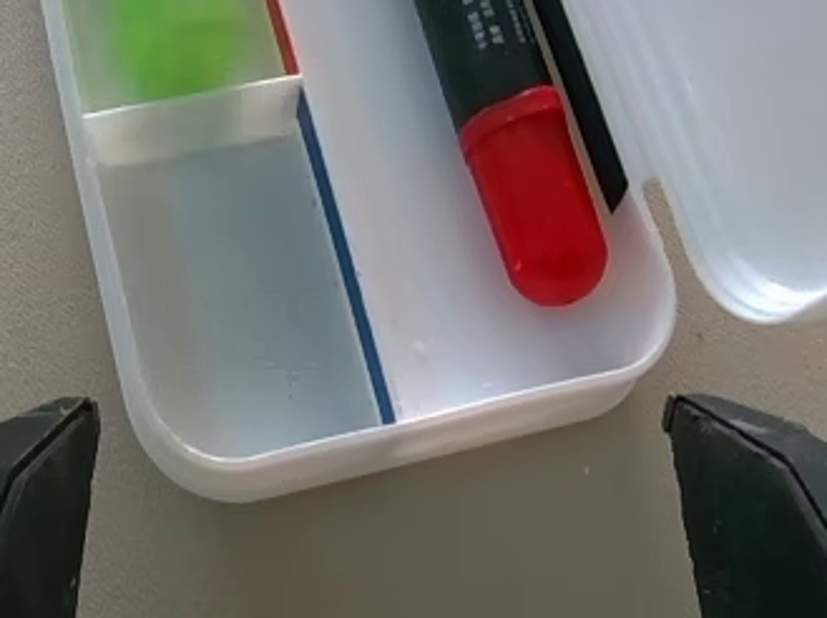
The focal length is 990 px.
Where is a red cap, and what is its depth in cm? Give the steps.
Pixel: (519, 151)
Edges: (504, 100), (572, 303)
Span in the image = sqrt((572 - 504)^2 + (303 - 100)^2) = 214 px
Physical span: about 3.5 cm
Distance = focal length * physical span / span in the image = 990 * 3.5 / 214 = 16.2 cm
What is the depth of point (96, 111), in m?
0.169
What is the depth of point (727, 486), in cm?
10.7
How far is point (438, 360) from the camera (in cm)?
15.7
